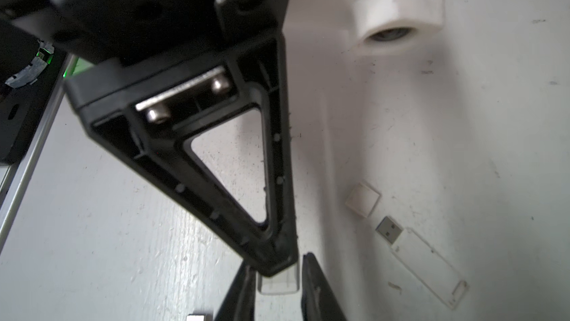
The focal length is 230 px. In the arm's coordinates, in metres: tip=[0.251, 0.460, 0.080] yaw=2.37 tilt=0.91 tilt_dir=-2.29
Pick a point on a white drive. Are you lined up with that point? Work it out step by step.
White drive: pixel (419, 261)
Going straight down, the gripper lands at: (280, 265)
Gap right in the picture ≈ 0.083 m
Gap up in the picture ≈ 0.002 m
Picture right, in the arm's axes = (cos(yaw), sin(yaw)) = (cos(2.37), sin(2.37)) = (-0.717, 0.697)
Picture up, in the arm's axes = (-sin(yaw), cos(yaw)) = (-0.697, -0.717)
Move = gap right × picture right + gap up × picture up = 0.083 × (-0.717, 0.697) + 0.002 × (-0.697, -0.717) = (-0.061, 0.056) m
Goal = tip + move = (0.251, 0.460) + (-0.061, 0.056) = (0.190, 0.516) m
Distance to move = √((-0.061)² + 0.056²) = 0.083 m
Lined up (within 0.02 m)? 0.083 ≥ 0.02, so no
